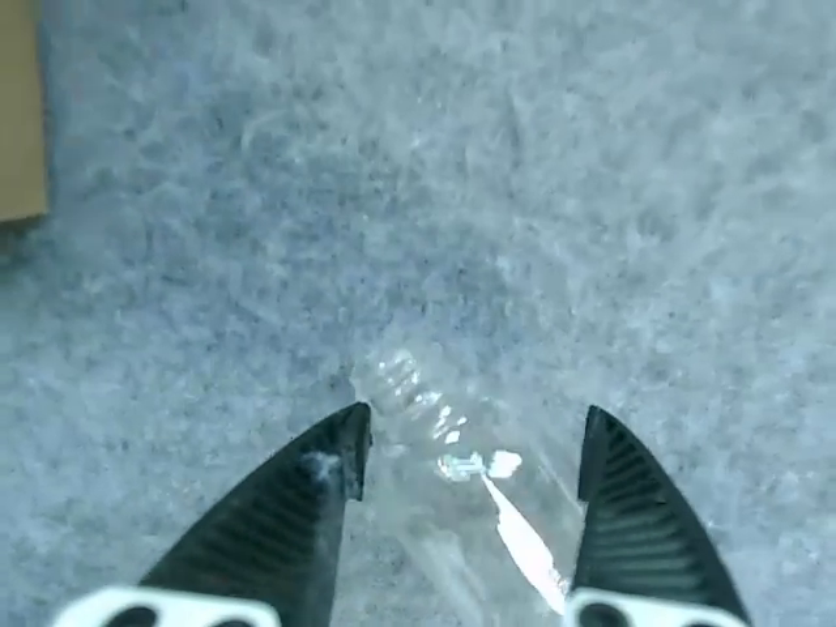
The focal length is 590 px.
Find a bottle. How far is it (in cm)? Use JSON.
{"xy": [468, 493], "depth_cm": 15.0}
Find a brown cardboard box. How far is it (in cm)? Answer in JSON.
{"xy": [21, 114], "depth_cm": 11.4}
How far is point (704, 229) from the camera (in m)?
0.137
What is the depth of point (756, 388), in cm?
14.7
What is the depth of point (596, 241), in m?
0.136
